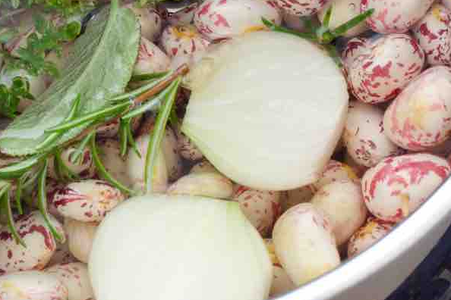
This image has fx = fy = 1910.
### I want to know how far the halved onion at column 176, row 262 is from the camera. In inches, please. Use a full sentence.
The halved onion at column 176, row 262 has a depth from the camera of 14.9 in.

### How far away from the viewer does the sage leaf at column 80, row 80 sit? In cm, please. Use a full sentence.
Measured from the camera, the sage leaf at column 80, row 80 is 40.6 cm away.

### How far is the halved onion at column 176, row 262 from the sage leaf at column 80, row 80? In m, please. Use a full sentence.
The halved onion at column 176, row 262 and the sage leaf at column 80, row 80 sit about 0.048 m from each other.

